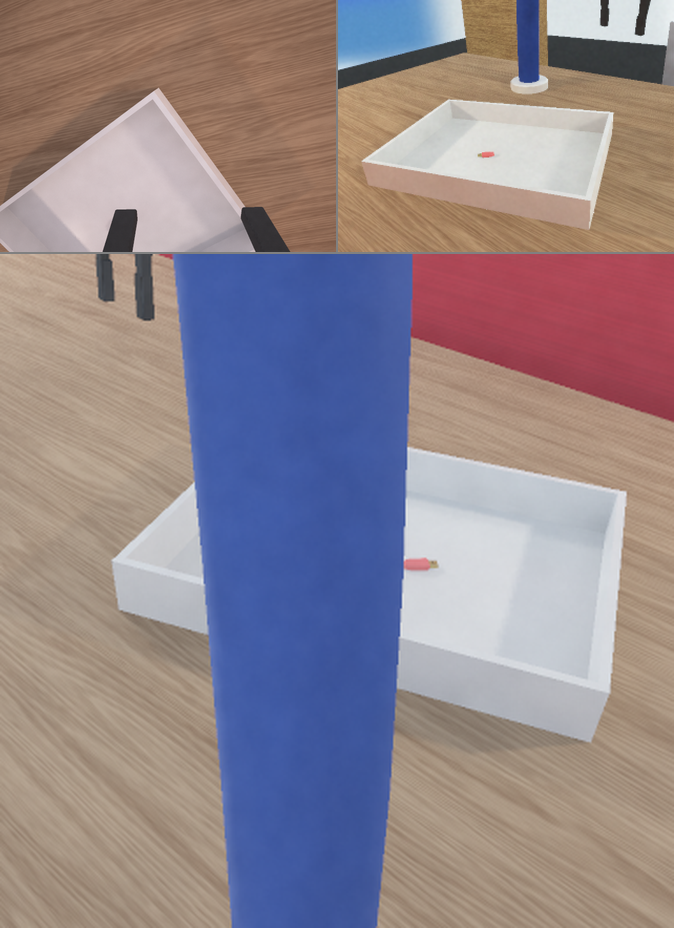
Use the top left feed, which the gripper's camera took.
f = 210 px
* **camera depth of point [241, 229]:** 30.9 centimetres
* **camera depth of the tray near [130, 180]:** 30.5 centimetres
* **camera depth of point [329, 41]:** 23.9 centimetres
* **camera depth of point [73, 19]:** 25.7 centimetres
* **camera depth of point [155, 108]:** 27.4 centimetres
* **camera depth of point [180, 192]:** 30.2 centimetres
